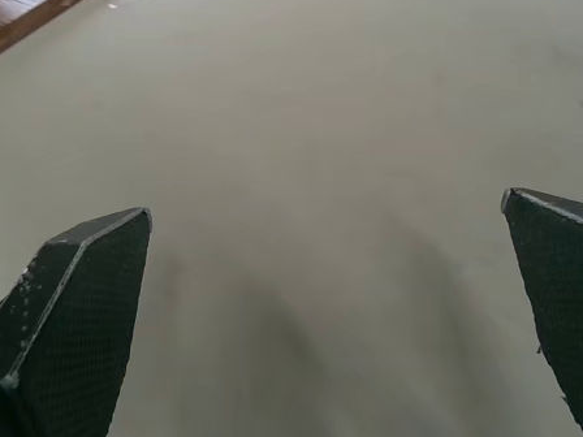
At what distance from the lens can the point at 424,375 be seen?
0.109 meters

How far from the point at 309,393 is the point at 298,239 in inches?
1.49

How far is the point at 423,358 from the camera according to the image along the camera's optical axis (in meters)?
0.112

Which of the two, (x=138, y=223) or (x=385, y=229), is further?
(x=385, y=229)

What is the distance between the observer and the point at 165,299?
0.115 metres

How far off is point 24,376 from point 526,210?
0.086 metres

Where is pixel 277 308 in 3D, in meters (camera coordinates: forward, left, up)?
(0.118, 0.003, -0.020)

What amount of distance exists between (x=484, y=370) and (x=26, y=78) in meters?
0.163

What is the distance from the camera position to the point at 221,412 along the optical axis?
10.2cm

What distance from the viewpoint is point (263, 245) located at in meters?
0.128

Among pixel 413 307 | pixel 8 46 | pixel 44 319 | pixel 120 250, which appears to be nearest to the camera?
pixel 44 319

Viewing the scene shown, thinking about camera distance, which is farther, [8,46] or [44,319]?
[8,46]

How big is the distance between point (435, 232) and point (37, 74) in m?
0.139

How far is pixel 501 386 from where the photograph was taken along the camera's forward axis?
0.350ft

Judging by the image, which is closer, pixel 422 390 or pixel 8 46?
pixel 422 390

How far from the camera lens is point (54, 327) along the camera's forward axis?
2.54 inches

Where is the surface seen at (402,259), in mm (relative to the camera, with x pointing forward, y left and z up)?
(126, -27, -10)

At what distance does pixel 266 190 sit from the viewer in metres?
0.138

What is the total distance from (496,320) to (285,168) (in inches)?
2.58

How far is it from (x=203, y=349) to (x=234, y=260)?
24 millimetres

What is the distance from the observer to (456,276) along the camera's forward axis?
123 mm

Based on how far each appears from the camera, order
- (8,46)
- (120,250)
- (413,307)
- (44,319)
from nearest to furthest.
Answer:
(44,319), (120,250), (413,307), (8,46)

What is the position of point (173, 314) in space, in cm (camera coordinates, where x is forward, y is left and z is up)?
(11.3, 2.6, -2.1)
